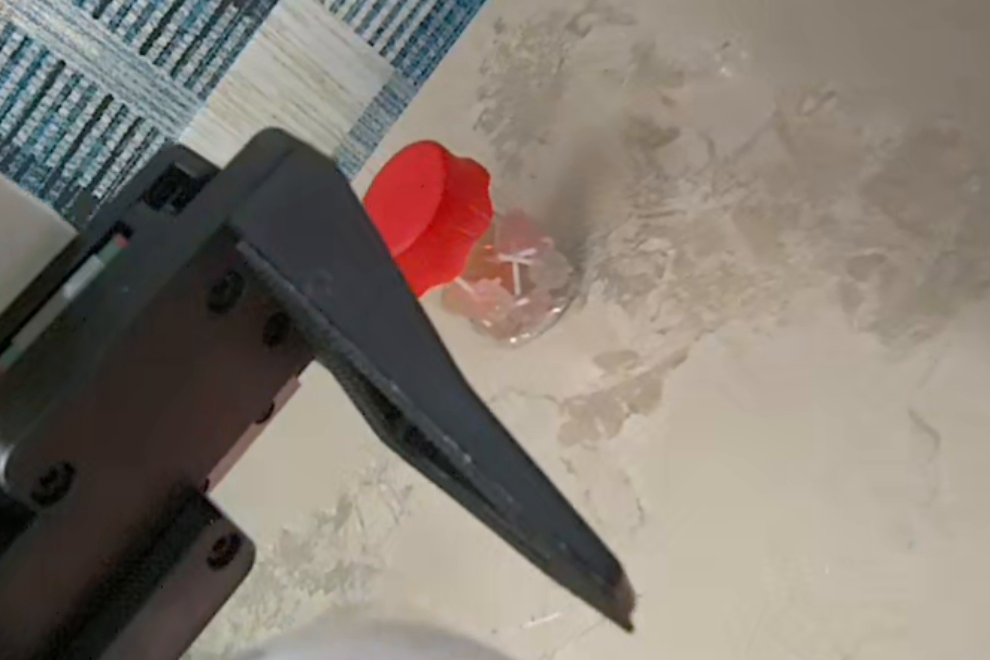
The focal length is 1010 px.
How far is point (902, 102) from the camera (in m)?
0.44
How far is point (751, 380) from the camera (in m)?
0.43
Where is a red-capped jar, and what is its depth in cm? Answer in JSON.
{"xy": [466, 247], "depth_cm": 48.2}
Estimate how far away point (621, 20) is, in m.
0.61
